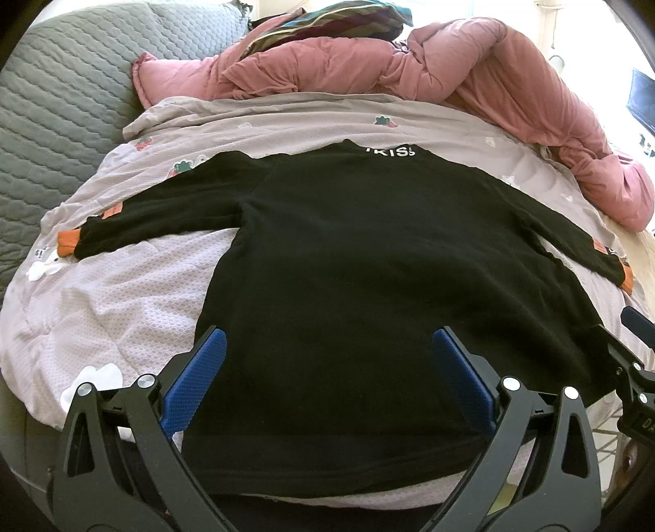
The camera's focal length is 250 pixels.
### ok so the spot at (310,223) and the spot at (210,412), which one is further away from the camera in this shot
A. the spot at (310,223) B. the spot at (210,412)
A

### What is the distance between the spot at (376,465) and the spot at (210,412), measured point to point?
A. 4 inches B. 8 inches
A

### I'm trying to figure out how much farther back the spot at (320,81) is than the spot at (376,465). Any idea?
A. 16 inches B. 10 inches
A

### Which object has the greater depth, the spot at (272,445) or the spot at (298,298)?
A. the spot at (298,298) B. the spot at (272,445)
A

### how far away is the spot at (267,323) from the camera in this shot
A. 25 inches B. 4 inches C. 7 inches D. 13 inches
C

